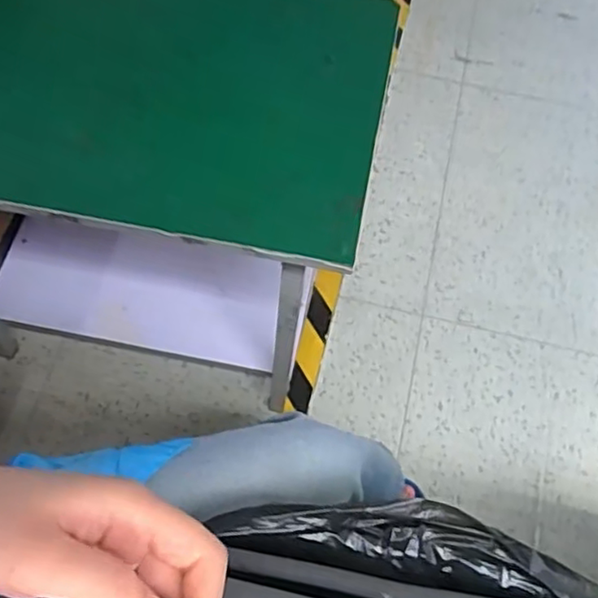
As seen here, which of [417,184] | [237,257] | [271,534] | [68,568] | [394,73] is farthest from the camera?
[394,73]

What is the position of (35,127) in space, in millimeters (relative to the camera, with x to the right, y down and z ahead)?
(-271, -173, 669)

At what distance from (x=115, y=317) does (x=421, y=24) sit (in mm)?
1052

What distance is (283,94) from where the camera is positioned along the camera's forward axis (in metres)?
0.76

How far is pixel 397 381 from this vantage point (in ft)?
3.60

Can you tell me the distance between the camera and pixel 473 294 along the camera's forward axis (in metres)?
1.20

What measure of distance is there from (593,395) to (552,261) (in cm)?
26.9

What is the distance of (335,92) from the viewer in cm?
74.7

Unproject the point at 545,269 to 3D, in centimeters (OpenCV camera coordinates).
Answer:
(46.3, -4.9, 122.4)

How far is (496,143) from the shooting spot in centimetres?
137.5

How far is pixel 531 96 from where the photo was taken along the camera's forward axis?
4.738ft

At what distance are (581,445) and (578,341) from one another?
0.647 ft

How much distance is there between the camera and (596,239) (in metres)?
1.29

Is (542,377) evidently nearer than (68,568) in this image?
No

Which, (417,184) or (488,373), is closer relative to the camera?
(488,373)

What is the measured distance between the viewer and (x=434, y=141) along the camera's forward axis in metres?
1.37

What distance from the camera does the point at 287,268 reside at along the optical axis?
697 mm

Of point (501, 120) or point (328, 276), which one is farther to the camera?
point (501, 120)

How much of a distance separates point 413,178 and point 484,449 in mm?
570

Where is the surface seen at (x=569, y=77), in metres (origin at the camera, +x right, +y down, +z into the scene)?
(0.594, -0.479, 1.477)

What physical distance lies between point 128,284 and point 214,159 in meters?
0.43

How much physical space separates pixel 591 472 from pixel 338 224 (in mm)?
701

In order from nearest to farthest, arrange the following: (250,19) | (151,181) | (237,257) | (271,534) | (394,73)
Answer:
(271,534) < (151,181) < (250,19) < (237,257) < (394,73)
